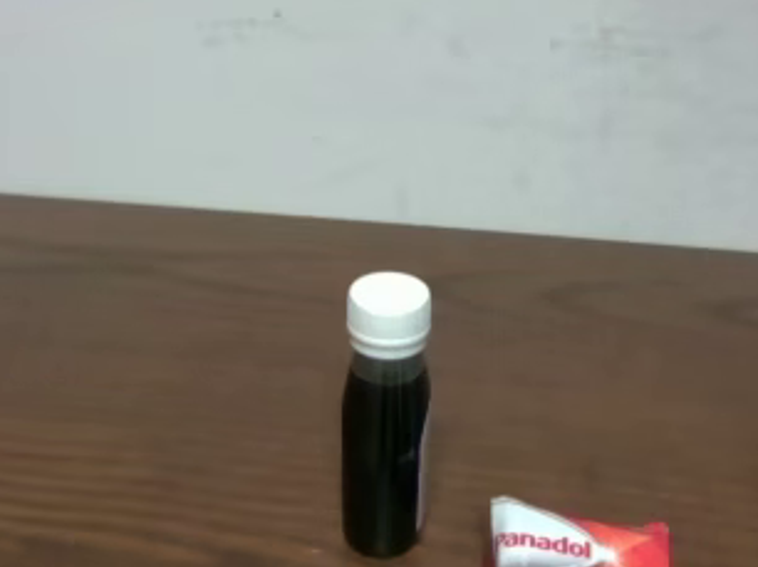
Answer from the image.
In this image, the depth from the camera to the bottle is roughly 11.0 inches.
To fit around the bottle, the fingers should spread 1.2 inches.
